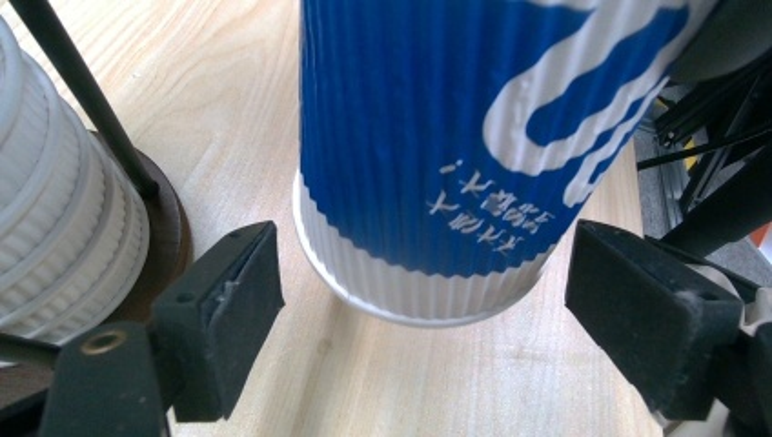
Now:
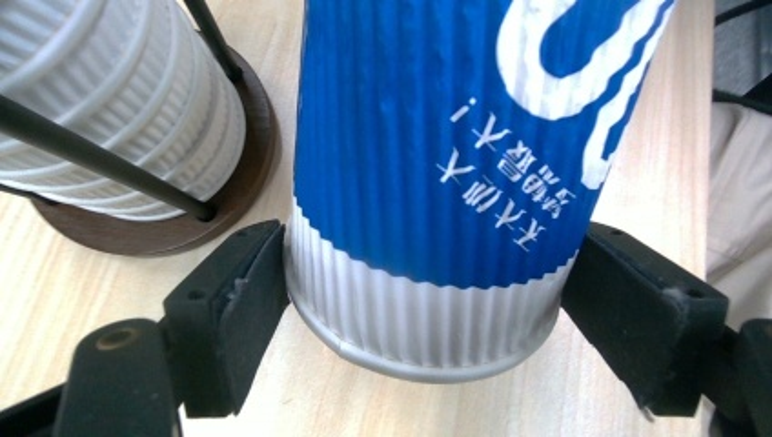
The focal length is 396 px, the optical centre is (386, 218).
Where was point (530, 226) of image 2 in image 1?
moved
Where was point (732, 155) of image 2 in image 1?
hidden
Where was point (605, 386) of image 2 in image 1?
out of view
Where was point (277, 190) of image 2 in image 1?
hidden
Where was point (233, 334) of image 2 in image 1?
on the gripper
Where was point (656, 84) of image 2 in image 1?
hidden
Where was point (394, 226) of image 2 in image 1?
moved
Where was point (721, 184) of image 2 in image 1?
hidden
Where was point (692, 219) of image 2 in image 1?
hidden
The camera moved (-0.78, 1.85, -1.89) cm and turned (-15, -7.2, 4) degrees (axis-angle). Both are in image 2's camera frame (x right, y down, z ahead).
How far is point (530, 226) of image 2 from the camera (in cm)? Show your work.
Match in image 1: it moved, so can't triangulate
Depth by eye ≈ 5.8 cm
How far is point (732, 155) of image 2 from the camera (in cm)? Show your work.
Match in image 1: hidden, so can't triangulate
Depth by eye ≈ 28.3 cm
